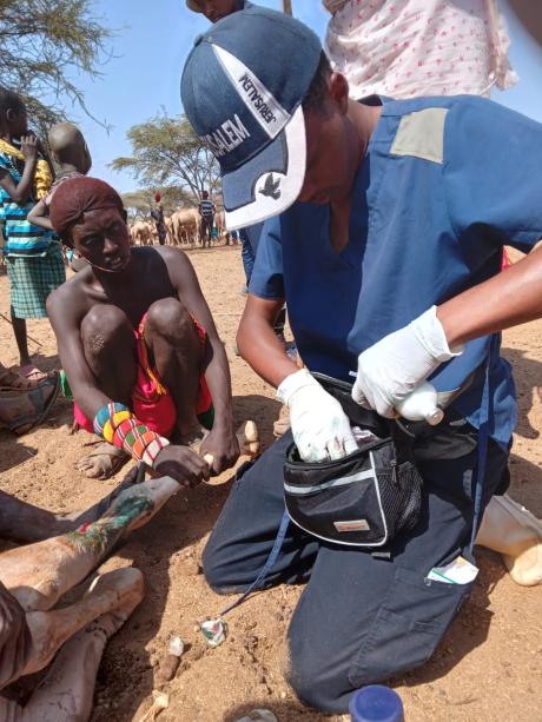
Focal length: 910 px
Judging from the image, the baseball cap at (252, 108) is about 0.27 meters long.
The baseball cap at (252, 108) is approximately 0.14 meters in width.
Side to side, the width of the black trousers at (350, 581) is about 0.40 meters.
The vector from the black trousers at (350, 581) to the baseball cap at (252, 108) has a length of 0.66 meters.
